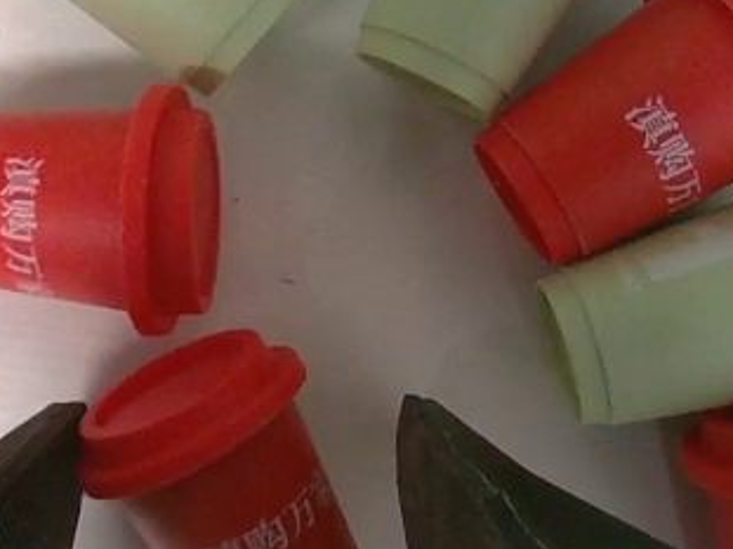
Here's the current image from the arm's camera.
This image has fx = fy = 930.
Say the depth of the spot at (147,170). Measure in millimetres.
120 mm

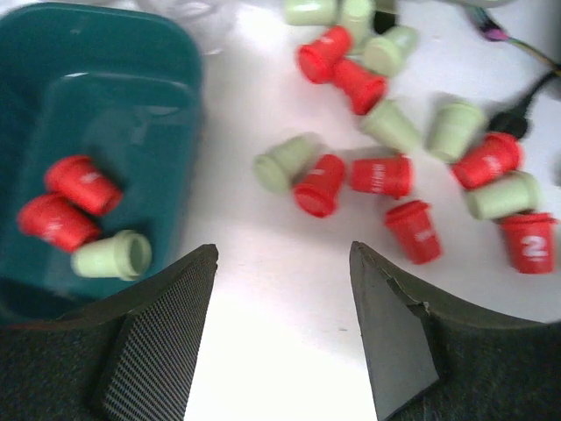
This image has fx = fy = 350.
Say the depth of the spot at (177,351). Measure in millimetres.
100 mm

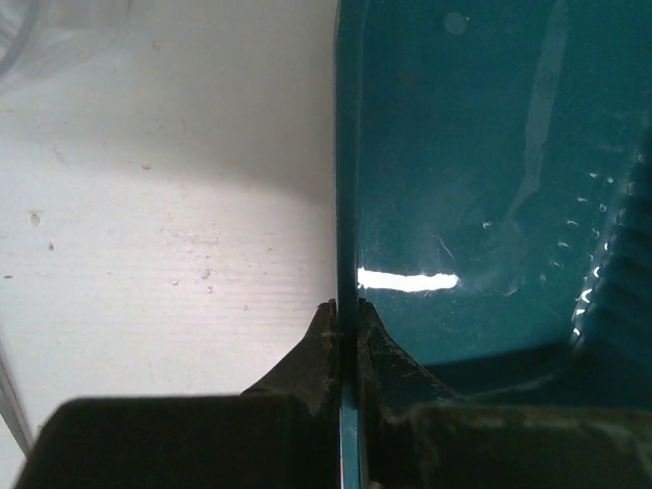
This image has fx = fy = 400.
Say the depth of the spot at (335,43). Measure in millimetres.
149 mm

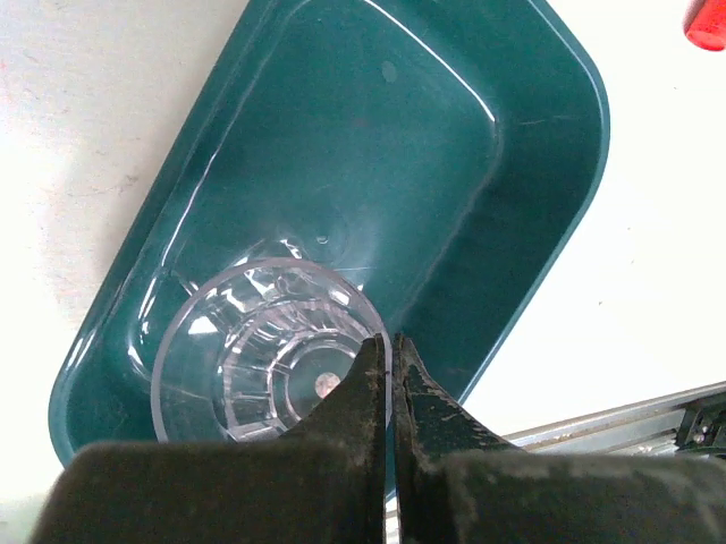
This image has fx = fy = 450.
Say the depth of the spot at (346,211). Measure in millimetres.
230 mm

